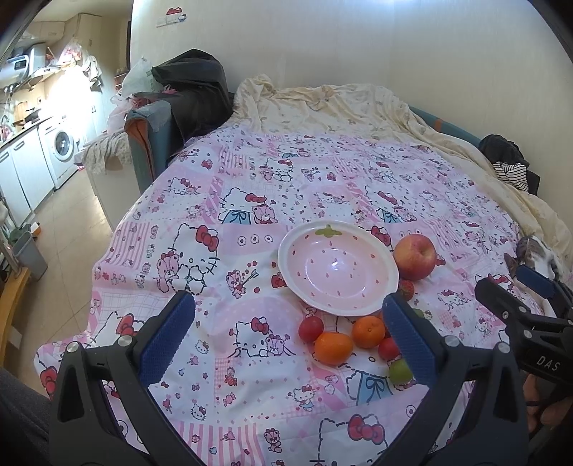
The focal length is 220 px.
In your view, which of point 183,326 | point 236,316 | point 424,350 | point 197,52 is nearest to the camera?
point 424,350

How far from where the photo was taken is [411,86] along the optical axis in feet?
3.85

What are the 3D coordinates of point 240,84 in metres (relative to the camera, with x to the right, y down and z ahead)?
(-0.313, -0.951, 1.195)

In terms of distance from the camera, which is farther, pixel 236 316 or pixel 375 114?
pixel 375 114

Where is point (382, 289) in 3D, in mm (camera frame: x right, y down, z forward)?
(148, 92, 314)

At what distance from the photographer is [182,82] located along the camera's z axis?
0.85 meters

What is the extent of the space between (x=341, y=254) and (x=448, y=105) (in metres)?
1.35

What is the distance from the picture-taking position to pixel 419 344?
0.07 metres

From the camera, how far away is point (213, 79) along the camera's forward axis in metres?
0.94

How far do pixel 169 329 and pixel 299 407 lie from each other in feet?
0.54

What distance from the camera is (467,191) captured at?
0.62 meters

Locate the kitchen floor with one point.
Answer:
(72, 233)

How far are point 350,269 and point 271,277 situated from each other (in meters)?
0.14

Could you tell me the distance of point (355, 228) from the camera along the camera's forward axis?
1.313 ft

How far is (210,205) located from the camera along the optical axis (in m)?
0.40

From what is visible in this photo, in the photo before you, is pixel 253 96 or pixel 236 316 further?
pixel 253 96

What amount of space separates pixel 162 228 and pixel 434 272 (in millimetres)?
500

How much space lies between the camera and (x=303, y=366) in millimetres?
218
